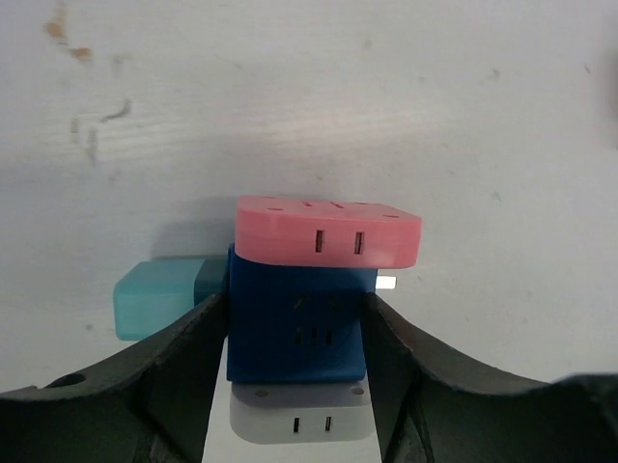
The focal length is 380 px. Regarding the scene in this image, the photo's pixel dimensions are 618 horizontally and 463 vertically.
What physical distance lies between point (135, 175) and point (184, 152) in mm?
26

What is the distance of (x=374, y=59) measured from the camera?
193mm

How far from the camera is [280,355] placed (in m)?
0.146

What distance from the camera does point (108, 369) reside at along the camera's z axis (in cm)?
7.8

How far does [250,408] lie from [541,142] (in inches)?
8.36

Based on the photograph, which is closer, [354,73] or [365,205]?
[365,205]

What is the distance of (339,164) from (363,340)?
0.098m

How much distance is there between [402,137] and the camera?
0.203 meters

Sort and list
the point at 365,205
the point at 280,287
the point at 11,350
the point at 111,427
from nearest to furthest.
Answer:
1. the point at 111,427
2. the point at 280,287
3. the point at 365,205
4. the point at 11,350

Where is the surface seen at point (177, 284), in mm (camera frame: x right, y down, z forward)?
(-56, 20, 153)

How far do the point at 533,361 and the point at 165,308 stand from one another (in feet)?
0.772

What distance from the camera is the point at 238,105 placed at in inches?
7.31

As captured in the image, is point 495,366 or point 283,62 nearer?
point 283,62

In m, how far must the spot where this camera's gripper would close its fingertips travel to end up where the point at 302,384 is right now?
0.035

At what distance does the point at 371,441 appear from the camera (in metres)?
0.238

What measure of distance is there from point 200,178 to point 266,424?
0.118m

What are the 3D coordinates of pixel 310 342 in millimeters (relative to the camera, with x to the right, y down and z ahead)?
(-2, 42, 146)

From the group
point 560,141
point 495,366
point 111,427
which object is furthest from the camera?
point 495,366

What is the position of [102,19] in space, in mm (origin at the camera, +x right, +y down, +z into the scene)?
(-96, -97, 168)

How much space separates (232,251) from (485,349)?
18.5 centimetres

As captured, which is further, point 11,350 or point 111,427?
point 11,350

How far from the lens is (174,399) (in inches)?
3.52

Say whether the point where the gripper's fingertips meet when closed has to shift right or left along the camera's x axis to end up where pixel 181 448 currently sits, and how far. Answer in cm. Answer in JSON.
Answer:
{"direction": "left", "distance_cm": 2.5}

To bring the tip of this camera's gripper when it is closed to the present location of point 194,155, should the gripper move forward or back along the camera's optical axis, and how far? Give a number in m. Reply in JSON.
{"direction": "forward", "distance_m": 0.038}

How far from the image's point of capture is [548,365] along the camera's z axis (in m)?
0.253

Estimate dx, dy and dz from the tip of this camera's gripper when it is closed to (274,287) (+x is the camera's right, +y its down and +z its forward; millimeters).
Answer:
(-7, -4, -7)

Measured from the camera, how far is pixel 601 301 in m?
0.250
